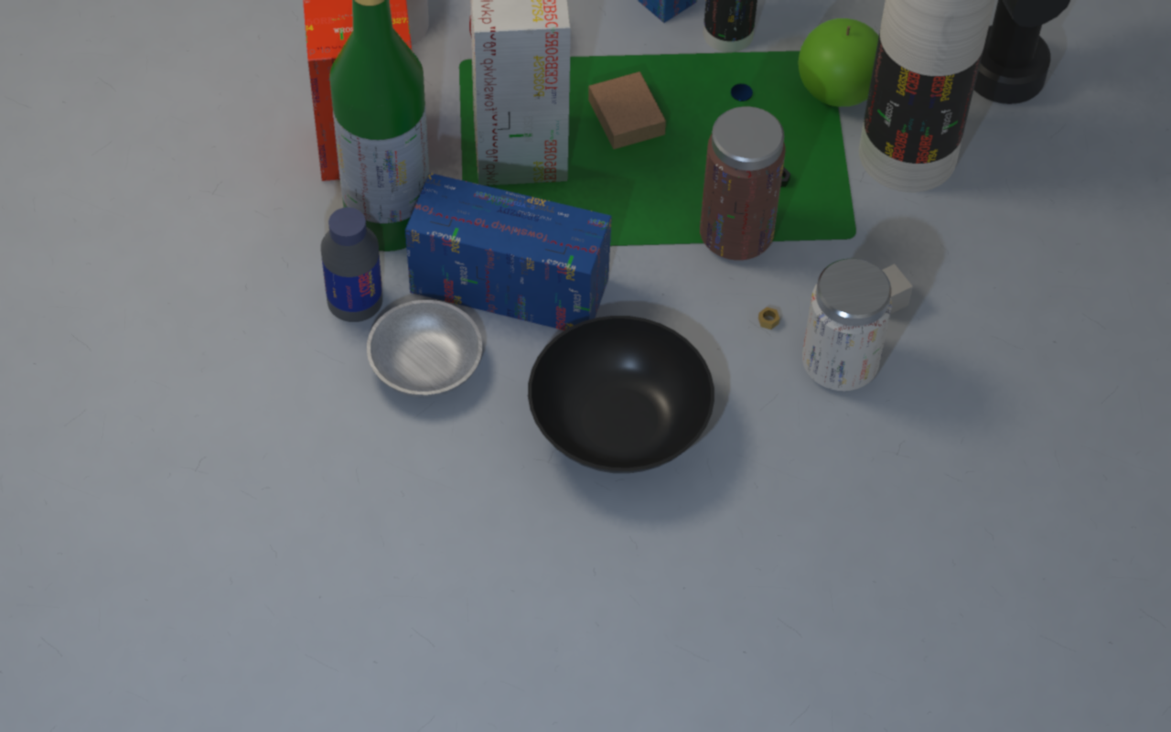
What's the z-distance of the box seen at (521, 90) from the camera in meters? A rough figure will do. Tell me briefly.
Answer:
The depth is 2.0m.
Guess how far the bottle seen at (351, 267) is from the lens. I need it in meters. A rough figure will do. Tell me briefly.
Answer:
Looks like 1.9m.
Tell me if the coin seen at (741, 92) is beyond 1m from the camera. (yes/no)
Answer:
Yes
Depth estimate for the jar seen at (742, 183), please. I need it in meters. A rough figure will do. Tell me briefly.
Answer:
2.0m, roughly.
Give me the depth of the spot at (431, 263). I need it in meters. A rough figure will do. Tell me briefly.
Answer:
That's 2.0m.
